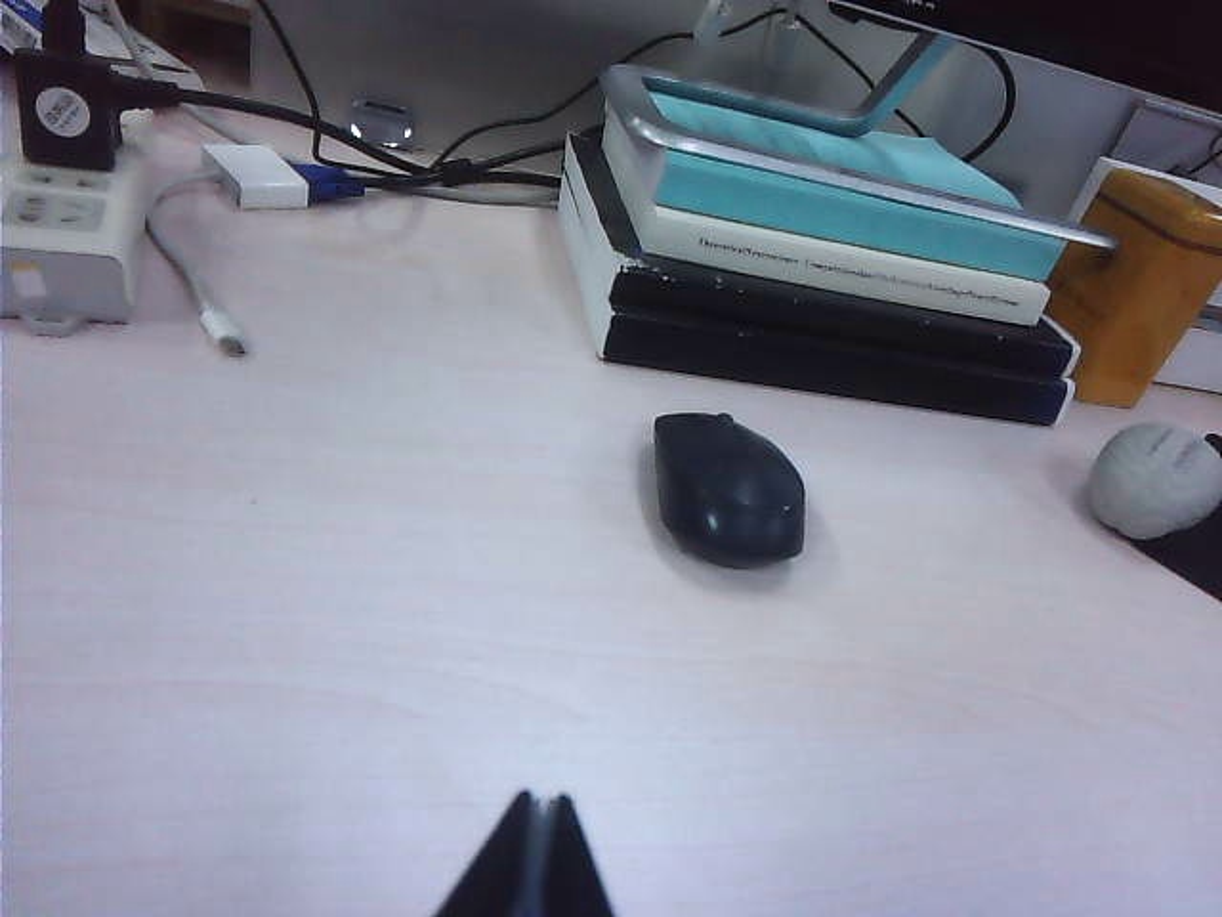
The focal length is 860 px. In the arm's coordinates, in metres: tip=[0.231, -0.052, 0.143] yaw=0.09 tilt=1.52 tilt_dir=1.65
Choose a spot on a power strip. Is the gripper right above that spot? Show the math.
Power strip: at (67, 230)
Where the gripper would land: below the image
Gap right in the image ~ -0.211 m
Gap up in the image ~ 0.287 m
Image right, in the arm's axes = (cos(yaw), sin(yaw)) = (cos(0.09), sin(0.09)) = (0.996, 0.090)
Image up, in the arm's axes = (-sin(yaw), cos(yaw)) = (-0.090, 0.996)
Move = gap right * image right + gap up * image up = -0.211 * (0.996, 0.090) + 0.287 * (-0.090, 0.996) = (-0.236, 0.267) m
New position = tip + move = (0.231, -0.052) + (-0.236, 0.267) = (-0.005, 0.215) m
Distance to move = sqrt((-0.236)**2 + 0.267**2) = 0.356 m
Lined up (within 0.02 m)? 0.356 >= 0.02, so no
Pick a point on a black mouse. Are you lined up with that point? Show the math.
Black mouse: at (726, 488)
Where the gripper would land: below the image
Gap right in the image ~ 0.067 m
Gap up in the image ~ 0.220 m
Image right, in the arm's axes = (cos(yaw), sin(yaw)) = (cos(0.09), sin(0.09)) = (0.996, 0.090)
Image up, in the arm's axes = (-sin(yaw), cos(yaw)) = (-0.090, 0.996)
Move = gap right * image right + gap up * image up = 0.067 * (0.996, 0.090) + 0.220 * (-0.090, 0.996) = (0.047, 0.225) m
New position = tip + move = (0.231, -0.052) + (0.047, 0.225) = (0.278, 0.173) m
Distance to move = sqrt(0.047**2 + 0.225**2) = 0.230 m
Lined up (within 0.02 m)? 0.230 >= 0.02, so no
